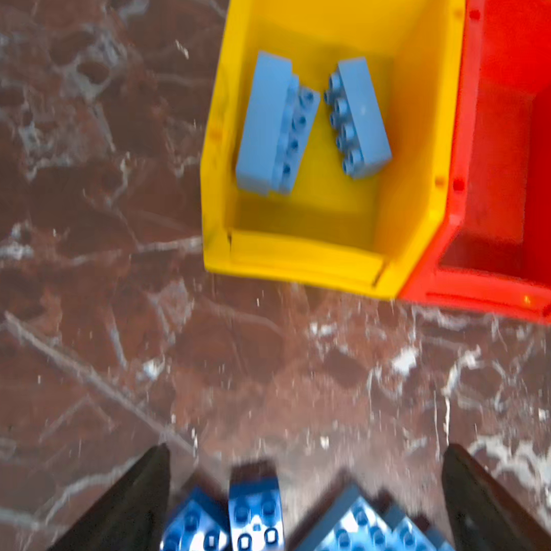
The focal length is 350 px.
A tray lid slides in from the camera's right side. Which is hidden first: the small dark blue lego @ 254,498 or the light blue lego @ 349,96? The light blue lego.
To widen the gap between the small dark blue lego @ 254,498 and the light blue lego @ 349,96 by nudging only the light blue lego @ 349,96, which side of the light blue lego @ 349,96 do you touch, left or right, in the camera's view? Left.
